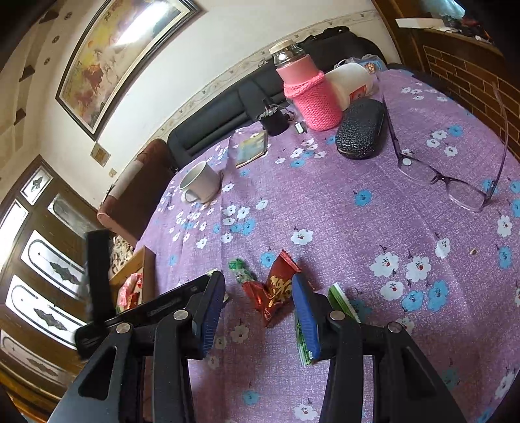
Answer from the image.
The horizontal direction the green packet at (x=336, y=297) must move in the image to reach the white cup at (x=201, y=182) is left.
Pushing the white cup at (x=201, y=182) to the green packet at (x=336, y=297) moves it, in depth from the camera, closer
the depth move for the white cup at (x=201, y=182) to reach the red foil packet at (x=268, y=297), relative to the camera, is closer
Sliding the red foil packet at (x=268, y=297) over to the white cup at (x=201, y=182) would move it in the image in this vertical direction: up.
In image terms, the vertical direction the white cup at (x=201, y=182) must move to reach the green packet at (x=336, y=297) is down.
